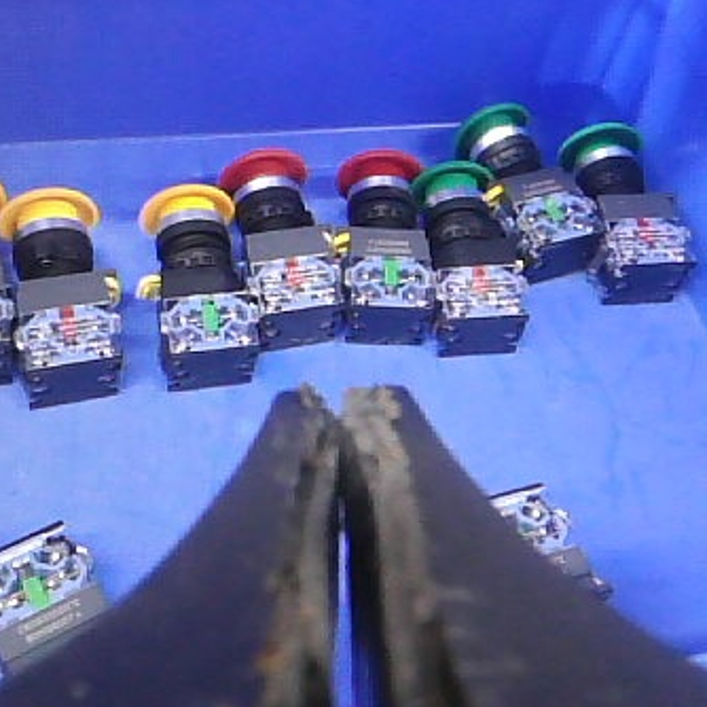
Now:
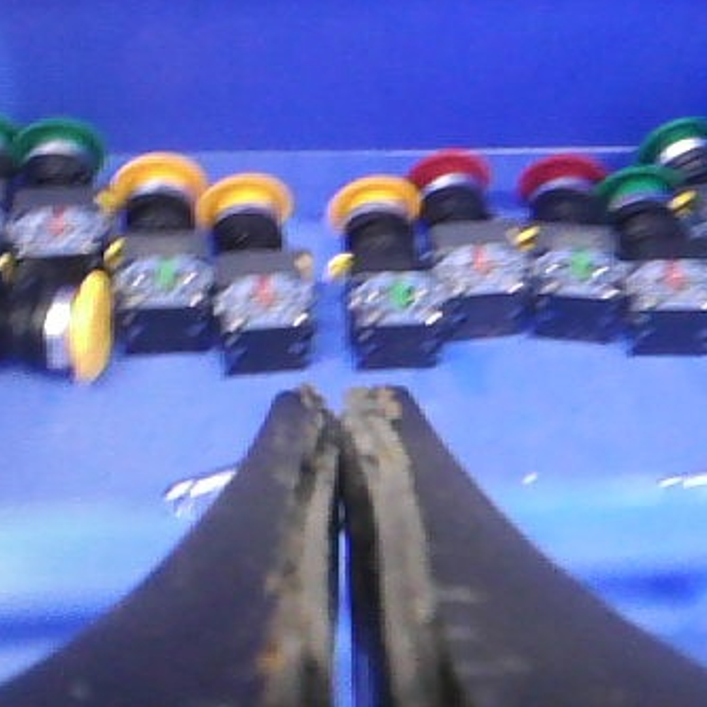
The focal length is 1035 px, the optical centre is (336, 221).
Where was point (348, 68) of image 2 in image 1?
[157, 58]
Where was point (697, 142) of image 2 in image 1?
[510, 130]
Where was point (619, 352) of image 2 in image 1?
[429, 354]
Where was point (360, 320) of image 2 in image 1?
[172, 346]
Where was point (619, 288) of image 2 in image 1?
[429, 297]
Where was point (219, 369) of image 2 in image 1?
[25, 401]
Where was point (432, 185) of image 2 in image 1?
[247, 186]
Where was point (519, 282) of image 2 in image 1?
[333, 295]
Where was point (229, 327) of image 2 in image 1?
[33, 362]
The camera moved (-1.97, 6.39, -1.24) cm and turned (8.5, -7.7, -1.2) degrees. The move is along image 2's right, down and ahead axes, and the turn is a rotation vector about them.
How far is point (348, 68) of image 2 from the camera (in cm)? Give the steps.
Same point in image 1: (157, 58)
Lens distortion: small
Corrected for the turn = (157, 58) rotated by (-8.5, 7.7, 1.2) degrees = (301, 212)
Parallax in y = 212 − 68 = 144 px
Pixels from centre = 212 − 221 = -9 px
Depth = (focal length × move down − pixels from centre × move ahead) / parallax = (1035 × 6.39 − (-9) × (-1.24)) / 144 = (6613.65 − 11.16) / 144 = 6602.49 / 144 = 45.9 cm
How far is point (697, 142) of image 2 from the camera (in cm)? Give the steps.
Same point in image 1: (510, 130)
Lens distortion: small
Corrected for the turn = (510, 130) rotated by (-8.5, 7.7, 1.2) degrees = (657, 289)
Parallax in y = 289 − 142 = 147 px
Pixels from centre = 289 − 221 = 68 px
Depth = (focal length × move down − pixels from centre × move ahead) / parallax = (1035 × 6.39 − 68 × (-1.24)) / 147 = (6613.65 − (-84.32)) / 147 = 6697.97 / 147 = 45.6 cm
